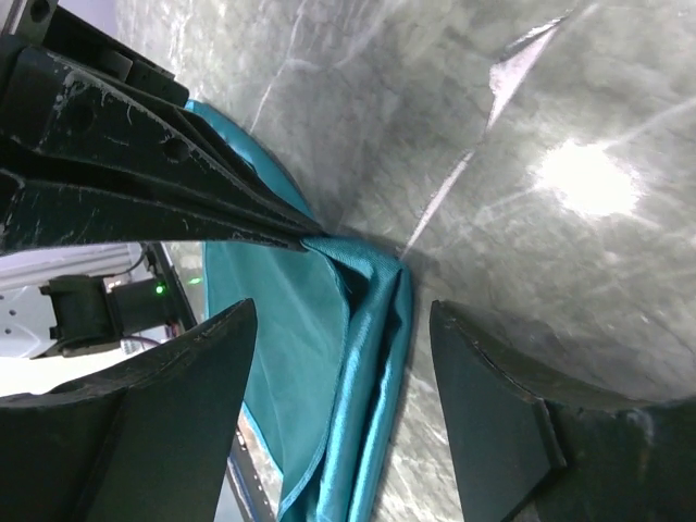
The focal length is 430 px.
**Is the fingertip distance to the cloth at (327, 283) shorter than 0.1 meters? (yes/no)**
Yes.

